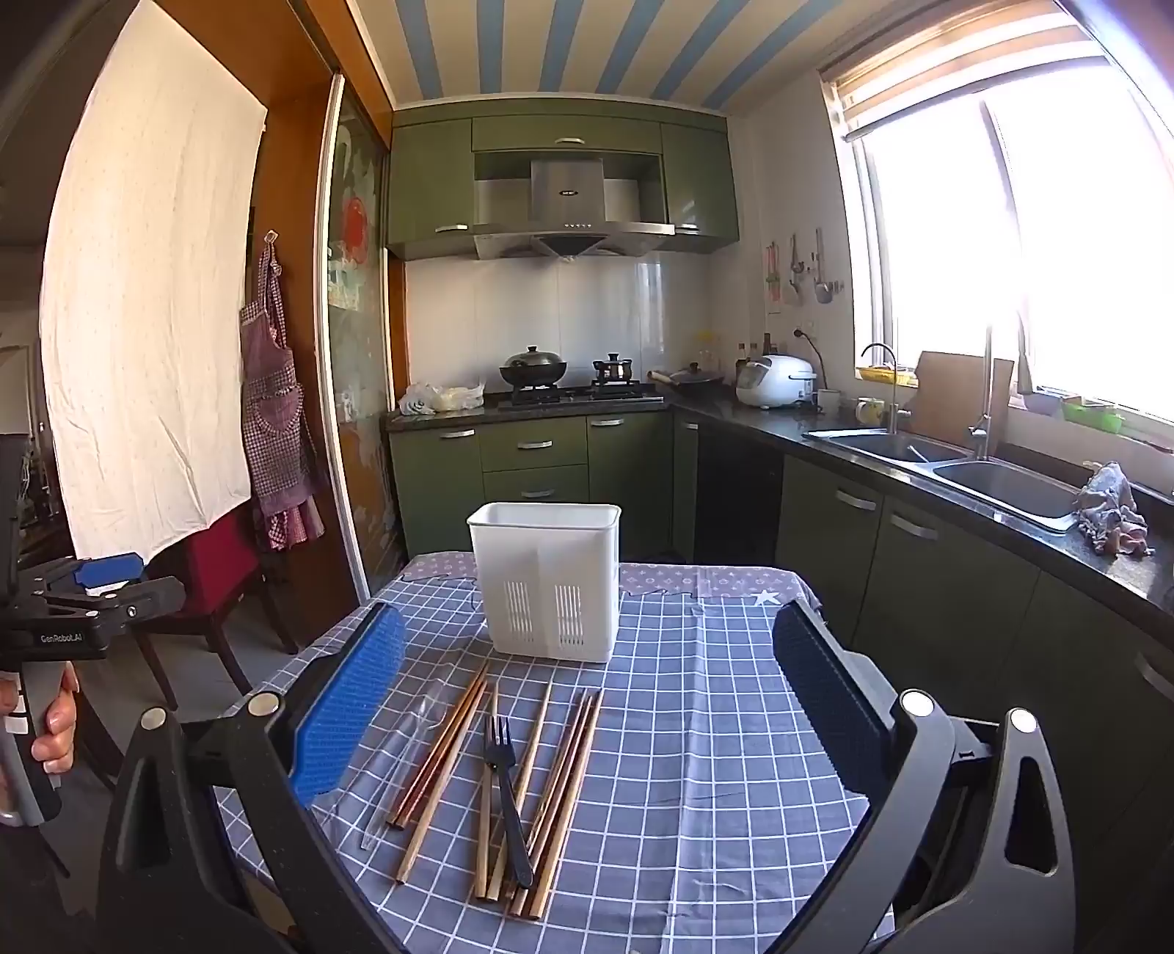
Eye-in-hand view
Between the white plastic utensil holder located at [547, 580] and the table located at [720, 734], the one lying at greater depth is the white plastic utensil holder.
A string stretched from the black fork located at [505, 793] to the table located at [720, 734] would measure 19 centimeters.
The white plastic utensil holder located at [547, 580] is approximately 14 centimeters in width.
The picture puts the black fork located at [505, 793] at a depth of 28 centimeters.
